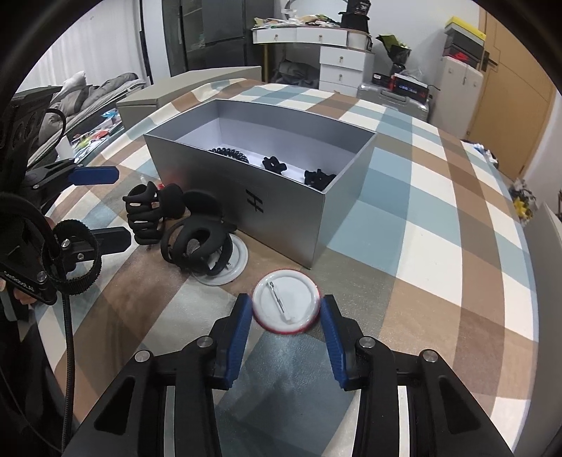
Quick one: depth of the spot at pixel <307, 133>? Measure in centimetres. roughly 17.5 cm
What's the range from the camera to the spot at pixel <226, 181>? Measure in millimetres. roughly 127 mm
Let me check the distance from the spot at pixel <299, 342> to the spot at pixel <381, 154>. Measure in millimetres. roughly 241 mm
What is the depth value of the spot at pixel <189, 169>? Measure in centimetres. roughly 14.3 cm
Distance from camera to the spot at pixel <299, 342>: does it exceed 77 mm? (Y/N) Y
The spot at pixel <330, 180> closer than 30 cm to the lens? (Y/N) Y
